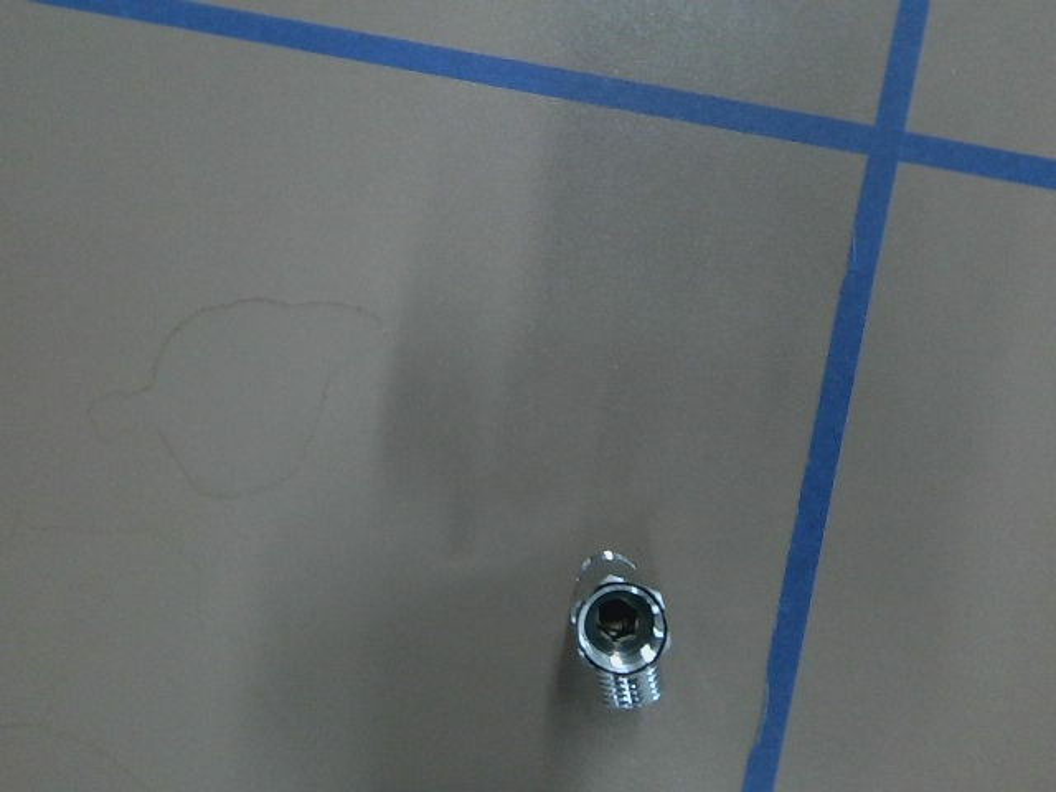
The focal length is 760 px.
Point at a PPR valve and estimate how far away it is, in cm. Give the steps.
Pixel: (617, 614)
Endpoints: (574, 635), (668, 624)
Size in the image = √((668 − 574)² + (635 − 624)²) = 95 px
True size ≈ 2.8 cm
Depth = focal length × true size / size in the image = 760 × 2.8 / 95 = 22.4 cm
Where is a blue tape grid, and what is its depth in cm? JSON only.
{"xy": [885, 139], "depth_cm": 24.9}
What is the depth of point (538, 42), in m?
0.253
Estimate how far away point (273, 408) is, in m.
0.254
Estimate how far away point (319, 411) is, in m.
0.254
